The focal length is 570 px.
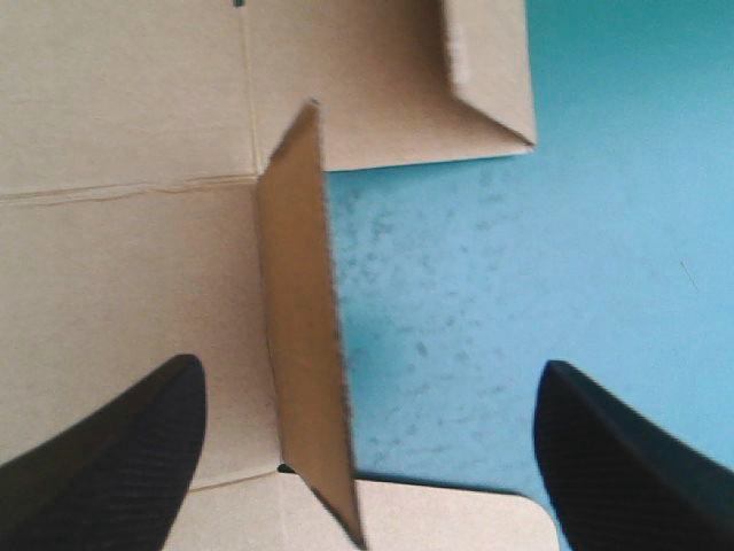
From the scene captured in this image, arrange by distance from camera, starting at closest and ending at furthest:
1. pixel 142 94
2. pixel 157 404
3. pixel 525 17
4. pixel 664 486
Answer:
1. pixel 664 486
2. pixel 157 404
3. pixel 142 94
4. pixel 525 17

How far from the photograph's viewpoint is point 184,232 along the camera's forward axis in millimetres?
189

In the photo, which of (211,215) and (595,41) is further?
(595,41)

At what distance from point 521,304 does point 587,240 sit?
3.8cm

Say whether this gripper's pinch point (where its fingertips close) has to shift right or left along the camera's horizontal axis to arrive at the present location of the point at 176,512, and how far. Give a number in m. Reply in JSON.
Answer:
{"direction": "left", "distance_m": 0.037}

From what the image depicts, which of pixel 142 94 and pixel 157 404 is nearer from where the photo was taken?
pixel 157 404

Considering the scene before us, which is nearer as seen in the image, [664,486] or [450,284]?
[664,486]

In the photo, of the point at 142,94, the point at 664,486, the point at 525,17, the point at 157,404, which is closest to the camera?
the point at 664,486

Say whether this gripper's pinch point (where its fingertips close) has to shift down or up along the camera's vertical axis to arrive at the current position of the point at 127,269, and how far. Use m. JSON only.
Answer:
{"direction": "up", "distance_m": 0.026}

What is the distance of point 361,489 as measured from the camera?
0.201m

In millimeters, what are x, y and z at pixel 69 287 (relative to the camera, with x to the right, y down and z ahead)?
(-93, 12, 180)

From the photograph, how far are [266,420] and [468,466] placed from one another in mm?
76

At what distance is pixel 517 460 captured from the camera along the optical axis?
213 mm

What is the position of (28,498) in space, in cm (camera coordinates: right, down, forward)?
(-4.0, 3.0, 6.8)

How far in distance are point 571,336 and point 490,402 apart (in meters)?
0.041

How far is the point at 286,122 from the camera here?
0.198 m

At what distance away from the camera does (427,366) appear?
0.207 m

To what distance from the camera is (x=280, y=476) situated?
0.637 feet

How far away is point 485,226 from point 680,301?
89 mm

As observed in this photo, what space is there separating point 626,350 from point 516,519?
0.077 meters

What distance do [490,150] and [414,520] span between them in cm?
13.8

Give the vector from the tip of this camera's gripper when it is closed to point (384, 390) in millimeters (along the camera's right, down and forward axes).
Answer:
(6, 19, 81)

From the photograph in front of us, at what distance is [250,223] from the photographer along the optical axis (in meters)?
0.194

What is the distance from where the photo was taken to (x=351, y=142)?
204mm

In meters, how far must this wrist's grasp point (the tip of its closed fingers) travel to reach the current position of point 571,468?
0.041

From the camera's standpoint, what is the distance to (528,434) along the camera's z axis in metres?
0.215

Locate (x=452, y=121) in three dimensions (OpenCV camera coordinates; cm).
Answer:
(3.2, -4.8, 21.2)
